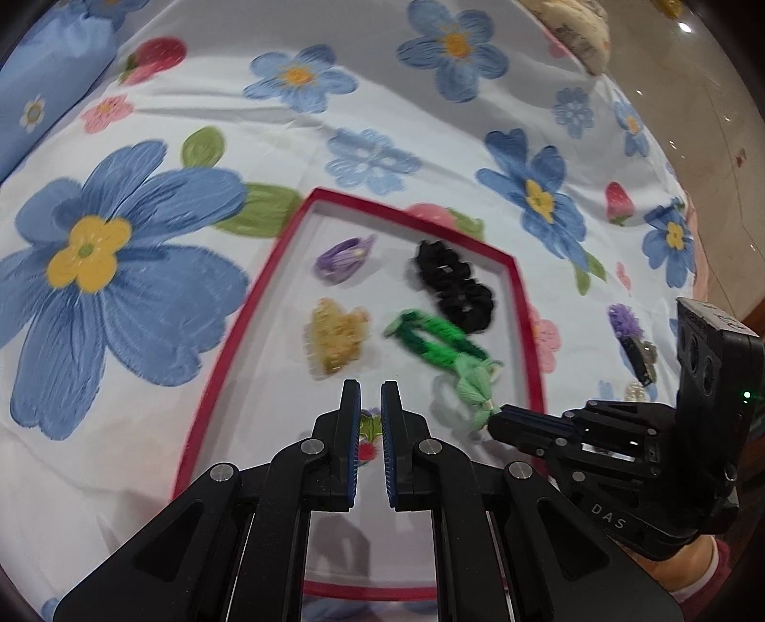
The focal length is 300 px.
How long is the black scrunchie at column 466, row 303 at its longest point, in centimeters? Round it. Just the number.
9

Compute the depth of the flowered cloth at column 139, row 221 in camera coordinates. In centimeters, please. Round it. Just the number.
17

